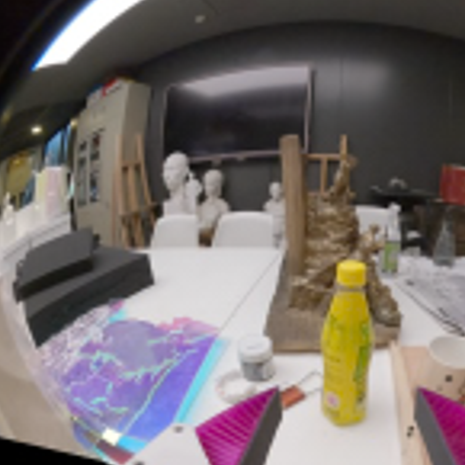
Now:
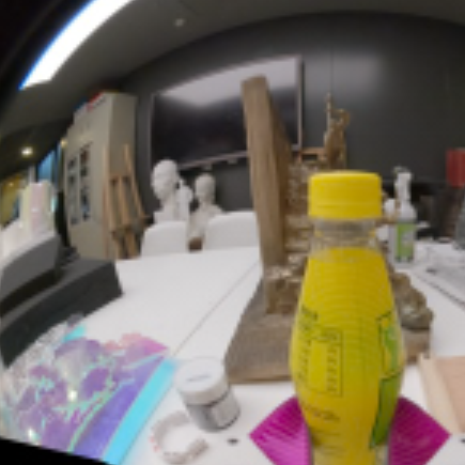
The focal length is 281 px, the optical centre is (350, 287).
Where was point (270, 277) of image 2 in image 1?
[293, 283]
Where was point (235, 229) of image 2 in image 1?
[245, 228]
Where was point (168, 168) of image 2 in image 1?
[180, 161]
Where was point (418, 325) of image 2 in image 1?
[391, 322]
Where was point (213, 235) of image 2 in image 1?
[223, 232]
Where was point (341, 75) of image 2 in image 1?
[350, 85]
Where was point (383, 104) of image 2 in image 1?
[386, 116]
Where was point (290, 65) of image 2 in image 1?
[302, 72]
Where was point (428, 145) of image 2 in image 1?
[425, 158]
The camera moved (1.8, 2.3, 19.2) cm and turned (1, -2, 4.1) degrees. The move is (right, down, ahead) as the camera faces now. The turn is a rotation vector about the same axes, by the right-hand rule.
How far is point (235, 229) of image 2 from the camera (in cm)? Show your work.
In image 1: (245, 228)
Lens distortion: too large to triangulate
Depth ≈ 128.3 cm
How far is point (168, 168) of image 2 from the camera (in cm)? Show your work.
In image 1: (180, 161)
Lens distortion: too large to triangulate
Depth ≈ 178.8 cm
